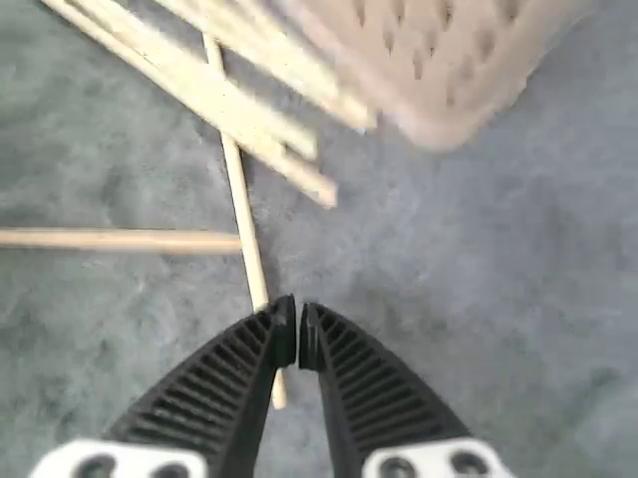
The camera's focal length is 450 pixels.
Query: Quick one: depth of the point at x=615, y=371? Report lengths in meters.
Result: 0.179 m
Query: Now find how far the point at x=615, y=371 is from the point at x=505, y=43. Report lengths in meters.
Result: 0.135 m
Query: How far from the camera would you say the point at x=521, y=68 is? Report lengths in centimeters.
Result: 16.8 cm
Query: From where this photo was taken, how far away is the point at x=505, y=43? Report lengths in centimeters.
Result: 13.3 cm
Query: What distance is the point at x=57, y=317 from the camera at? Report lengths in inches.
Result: 6.5 in
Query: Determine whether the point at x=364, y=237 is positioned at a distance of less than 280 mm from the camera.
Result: yep
